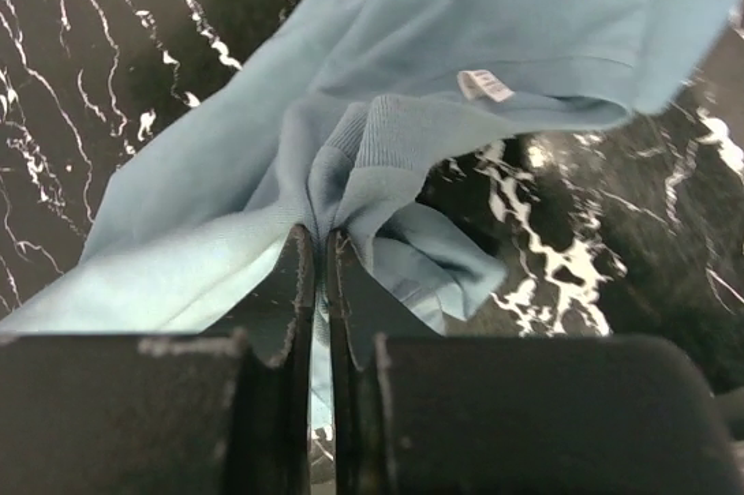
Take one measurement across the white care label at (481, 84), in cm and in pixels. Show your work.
Physical size ≈ 2.4 cm
Edges: (460, 82), (507, 87)
Size in the image = √((507 − 460)² + (87 − 82)²) = 47 px
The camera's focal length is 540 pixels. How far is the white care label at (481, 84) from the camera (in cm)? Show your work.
Depth = focal length × physical size ÷ size in the image = 540 × 2.4 ÷ 47 = 27.6 cm
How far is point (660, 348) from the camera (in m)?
0.034
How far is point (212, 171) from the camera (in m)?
0.275
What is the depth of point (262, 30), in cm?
33.1
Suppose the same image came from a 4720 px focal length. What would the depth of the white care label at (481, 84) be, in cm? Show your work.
Depth = focal length × physical size ÷ size in the image = 4720 × 2.4 ÷ 47 = 241.0 cm
